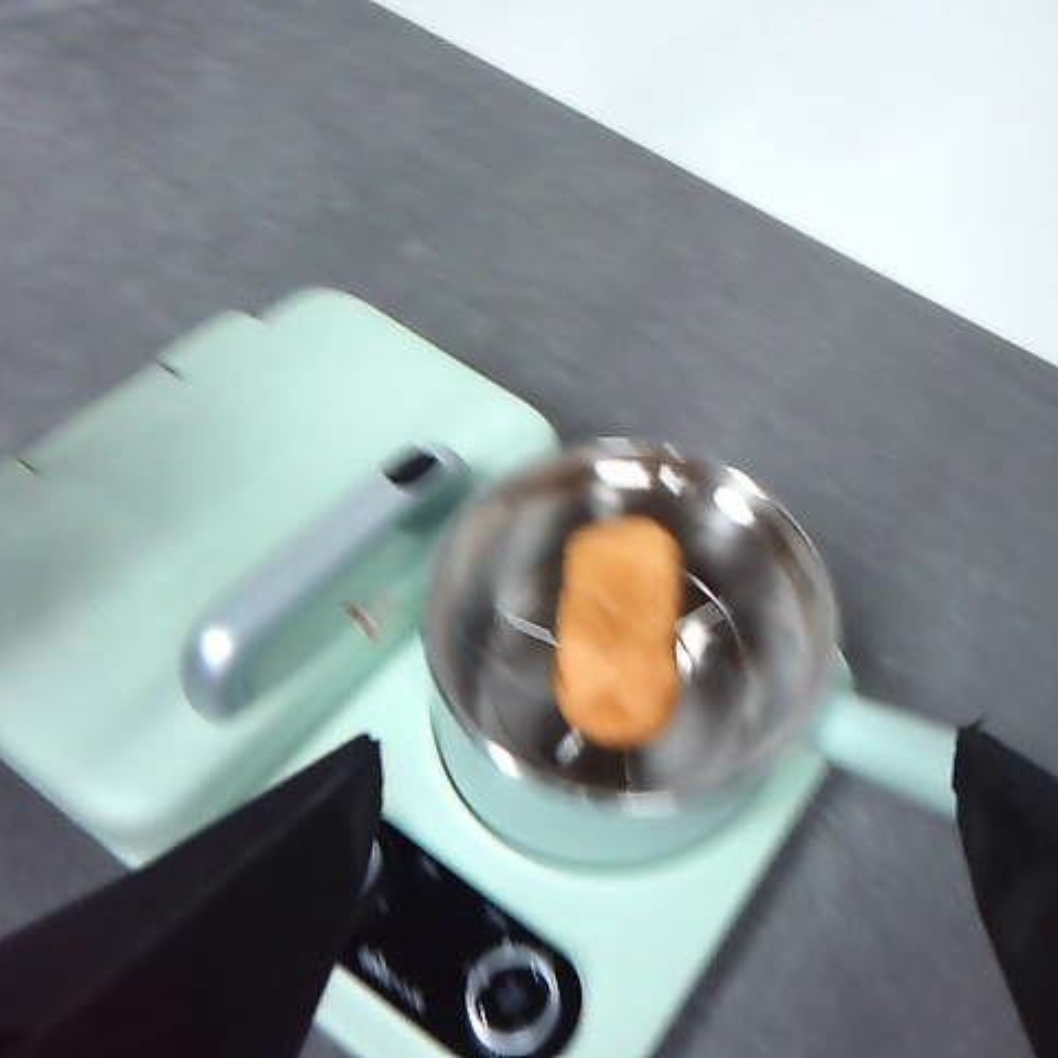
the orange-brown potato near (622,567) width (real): 4.4cm
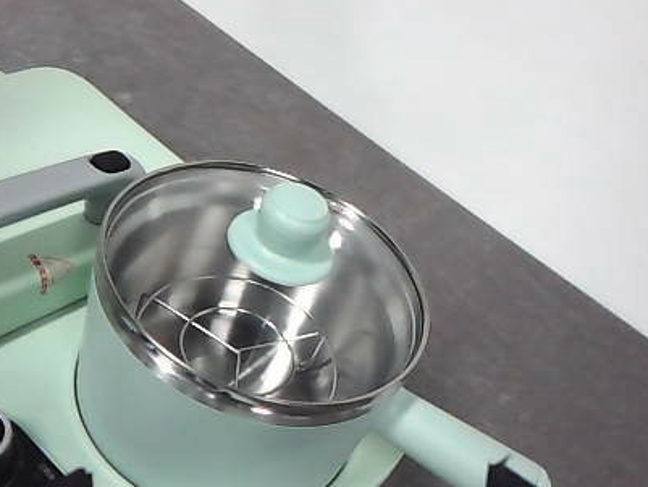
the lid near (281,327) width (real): 10.4cm
